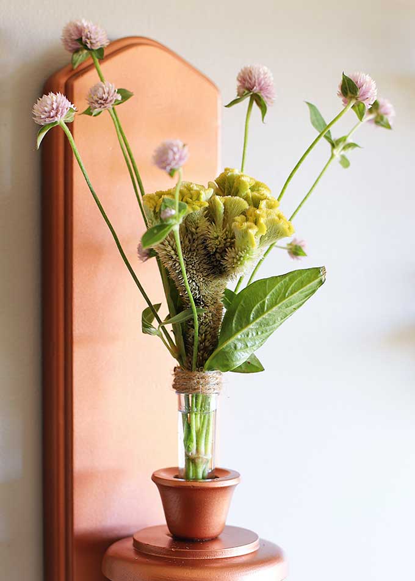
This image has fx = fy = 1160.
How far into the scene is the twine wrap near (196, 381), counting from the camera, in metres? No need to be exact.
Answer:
0.64 m
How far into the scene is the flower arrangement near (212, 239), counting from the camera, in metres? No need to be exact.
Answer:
0.62 m
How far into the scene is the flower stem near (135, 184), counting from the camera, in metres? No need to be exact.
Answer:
0.66 m
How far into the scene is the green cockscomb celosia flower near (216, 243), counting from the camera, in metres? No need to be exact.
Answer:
0.62 m
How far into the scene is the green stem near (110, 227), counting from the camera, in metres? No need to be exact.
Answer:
0.65 m
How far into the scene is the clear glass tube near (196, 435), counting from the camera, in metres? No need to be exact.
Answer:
0.64 m
